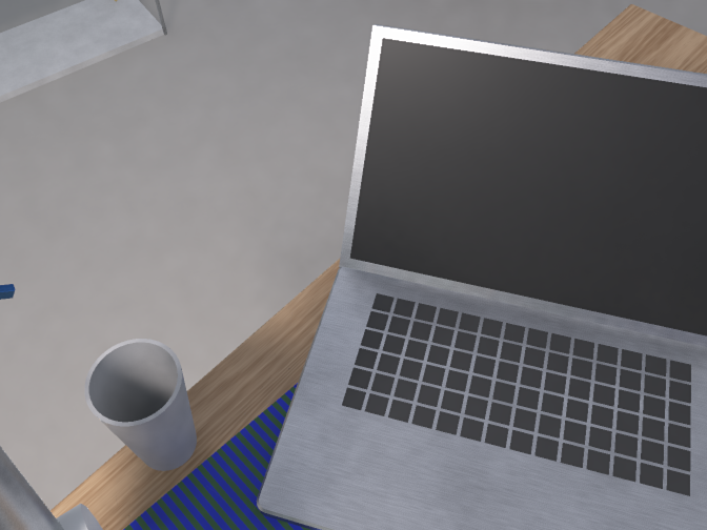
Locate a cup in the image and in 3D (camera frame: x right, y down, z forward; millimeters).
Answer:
(139,394), at (-163, 99, 542)

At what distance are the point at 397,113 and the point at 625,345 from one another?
0.886 feet

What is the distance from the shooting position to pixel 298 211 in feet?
4.94

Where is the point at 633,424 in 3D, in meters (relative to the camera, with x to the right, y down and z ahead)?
(0.216, 0.123, 0.562)

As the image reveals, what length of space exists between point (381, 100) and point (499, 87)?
9.5 cm

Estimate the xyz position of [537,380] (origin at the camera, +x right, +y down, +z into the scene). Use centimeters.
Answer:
(14.8, 9.3, 58.5)

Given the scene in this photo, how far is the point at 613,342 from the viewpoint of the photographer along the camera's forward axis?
606mm

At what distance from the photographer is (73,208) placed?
4.978 ft

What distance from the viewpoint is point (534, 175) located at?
58.6 centimetres

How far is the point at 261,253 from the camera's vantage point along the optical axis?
4.732ft

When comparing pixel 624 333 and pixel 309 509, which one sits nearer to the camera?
pixel 309 509

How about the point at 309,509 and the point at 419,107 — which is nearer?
the point at 309,509

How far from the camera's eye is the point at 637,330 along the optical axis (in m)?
0.61

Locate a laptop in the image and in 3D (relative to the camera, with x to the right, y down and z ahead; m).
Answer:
(541,296), at (0.160, 0.027, 0.620)

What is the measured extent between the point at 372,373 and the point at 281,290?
2.675 ft

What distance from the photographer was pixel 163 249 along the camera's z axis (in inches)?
57.10

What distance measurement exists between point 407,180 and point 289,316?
158 millimetres

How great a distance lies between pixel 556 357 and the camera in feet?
1.96
